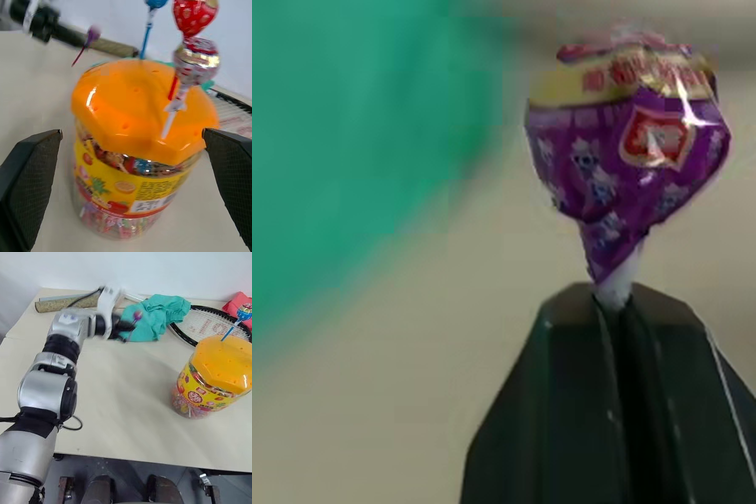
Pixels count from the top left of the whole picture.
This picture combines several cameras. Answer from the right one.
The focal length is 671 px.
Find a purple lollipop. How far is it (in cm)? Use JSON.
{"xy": [628, 150], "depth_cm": 8.4}
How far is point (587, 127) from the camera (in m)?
0.09
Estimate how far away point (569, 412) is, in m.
0.07
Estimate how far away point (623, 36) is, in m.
0.09
